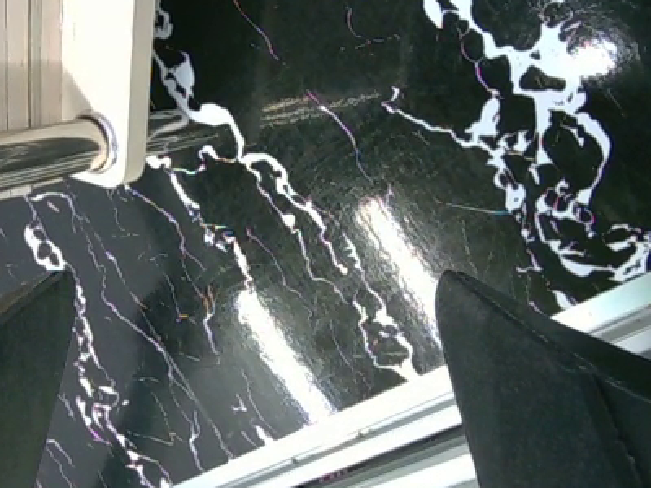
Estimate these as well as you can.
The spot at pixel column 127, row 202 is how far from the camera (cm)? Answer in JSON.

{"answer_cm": 38.0}

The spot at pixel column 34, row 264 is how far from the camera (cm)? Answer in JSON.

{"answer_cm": 43.1}

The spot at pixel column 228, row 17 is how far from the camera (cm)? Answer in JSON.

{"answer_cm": 31.8}

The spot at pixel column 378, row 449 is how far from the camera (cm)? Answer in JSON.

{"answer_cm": 35.5}

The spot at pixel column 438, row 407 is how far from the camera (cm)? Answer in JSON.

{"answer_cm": 33.2}

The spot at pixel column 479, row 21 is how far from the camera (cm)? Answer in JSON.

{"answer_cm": 27.2}

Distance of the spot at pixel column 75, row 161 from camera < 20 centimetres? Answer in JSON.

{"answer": false}

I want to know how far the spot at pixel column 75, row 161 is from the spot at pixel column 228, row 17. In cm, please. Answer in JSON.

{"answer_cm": 11.6}

